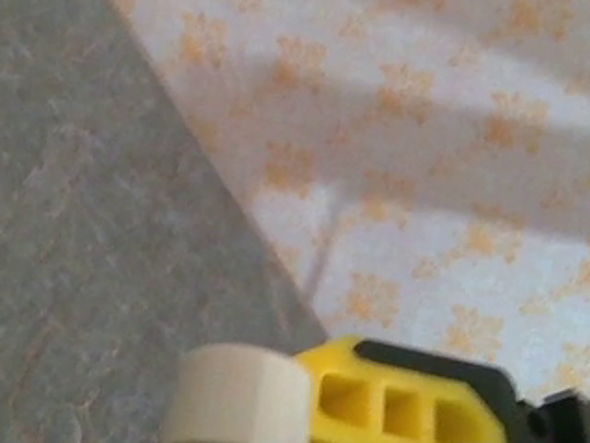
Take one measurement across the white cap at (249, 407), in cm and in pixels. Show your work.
True span ≈ 2.0 cm
Edges: (174, 396), (308, 416)
Apparent span = √((308 − 174)² + (416 − 396)²) = 135 px
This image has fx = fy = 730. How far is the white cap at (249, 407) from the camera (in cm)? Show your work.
Distance from the camera = focal length × true span ÷ apparent span = 730 × 2.0 ÷ 135 = 10.8 cm
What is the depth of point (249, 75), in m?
0.663
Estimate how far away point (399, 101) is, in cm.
62.0
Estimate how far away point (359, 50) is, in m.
0.624
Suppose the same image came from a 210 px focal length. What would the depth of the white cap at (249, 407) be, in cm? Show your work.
Distance from the camera = focal length × true span ÷ apparent span = 210 × 2.0 ÷ 135 = 3.1 cm
